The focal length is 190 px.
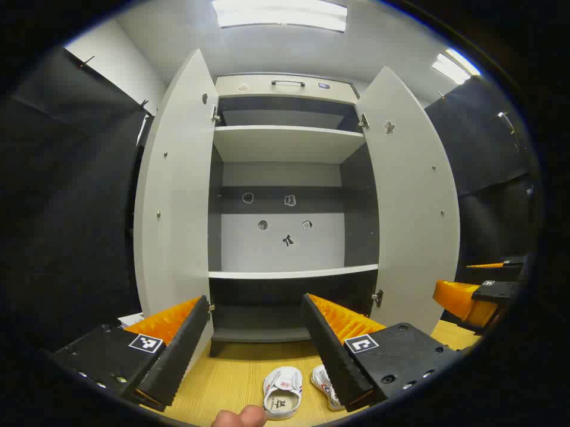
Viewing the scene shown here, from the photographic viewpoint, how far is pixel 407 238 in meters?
0.367

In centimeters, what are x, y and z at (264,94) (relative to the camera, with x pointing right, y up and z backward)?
(-5.4, 46.2, -52.8)

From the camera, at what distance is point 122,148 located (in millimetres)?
671

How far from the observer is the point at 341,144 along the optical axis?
1.919 feet

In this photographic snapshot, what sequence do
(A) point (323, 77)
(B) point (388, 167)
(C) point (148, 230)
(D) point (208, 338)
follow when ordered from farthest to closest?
1. (A) point (323, 77)
2. (B) point (388, 167)
3. (D) point (208, 338)
4. (C) point (148, 230)

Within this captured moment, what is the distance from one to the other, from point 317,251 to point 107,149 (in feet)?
3.692

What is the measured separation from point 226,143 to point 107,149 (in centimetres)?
67.3

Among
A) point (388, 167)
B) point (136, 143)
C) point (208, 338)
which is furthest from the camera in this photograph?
point (136, 143)

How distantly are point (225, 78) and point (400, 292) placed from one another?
0.948 m

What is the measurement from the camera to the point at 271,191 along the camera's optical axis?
708 mm

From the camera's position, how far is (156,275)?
0.199m

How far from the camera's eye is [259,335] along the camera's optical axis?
1.331 ft

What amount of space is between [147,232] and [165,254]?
59 mm

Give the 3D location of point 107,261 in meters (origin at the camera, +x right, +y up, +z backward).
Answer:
(-0.800, -0.251, -0.556)

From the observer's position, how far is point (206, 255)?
0.422m

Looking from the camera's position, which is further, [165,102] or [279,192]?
[279,192]

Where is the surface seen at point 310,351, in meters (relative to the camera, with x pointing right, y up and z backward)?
(0.101, -0.499, -0.451)

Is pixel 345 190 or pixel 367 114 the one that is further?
pixel 345 190

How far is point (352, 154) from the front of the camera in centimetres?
63.9

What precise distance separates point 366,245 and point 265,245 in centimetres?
35.7

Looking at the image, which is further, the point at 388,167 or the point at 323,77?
the point at 323,77

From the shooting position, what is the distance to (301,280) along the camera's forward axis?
2.258ft

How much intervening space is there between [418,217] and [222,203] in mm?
624
